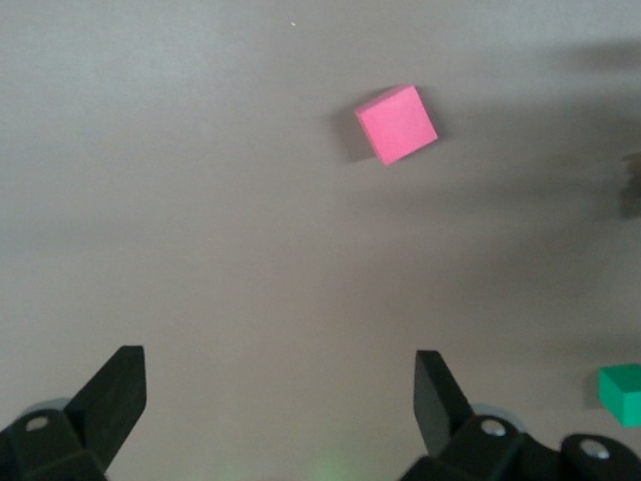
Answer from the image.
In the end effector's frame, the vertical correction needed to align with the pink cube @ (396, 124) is 112 mm up.
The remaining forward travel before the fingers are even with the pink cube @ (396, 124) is 303 mm.
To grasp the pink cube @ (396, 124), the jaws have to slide right.
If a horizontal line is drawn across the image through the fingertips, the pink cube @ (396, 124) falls above it.
